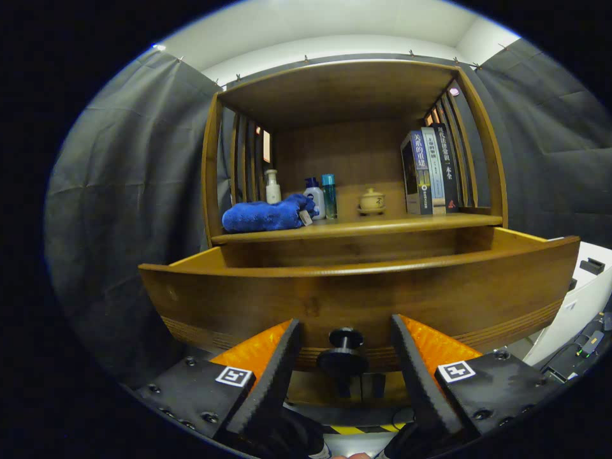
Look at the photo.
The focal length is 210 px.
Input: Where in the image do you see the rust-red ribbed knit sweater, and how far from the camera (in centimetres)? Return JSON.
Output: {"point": null, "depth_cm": null}
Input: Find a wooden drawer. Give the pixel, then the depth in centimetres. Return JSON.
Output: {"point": [365, 299], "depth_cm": 14.5}
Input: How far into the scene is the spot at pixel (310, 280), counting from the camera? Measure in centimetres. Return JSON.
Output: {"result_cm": 15.3}
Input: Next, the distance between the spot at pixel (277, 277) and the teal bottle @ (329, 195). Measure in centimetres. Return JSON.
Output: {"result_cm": 48.6}
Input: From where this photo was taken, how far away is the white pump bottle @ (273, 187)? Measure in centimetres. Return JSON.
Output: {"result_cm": 64.2}
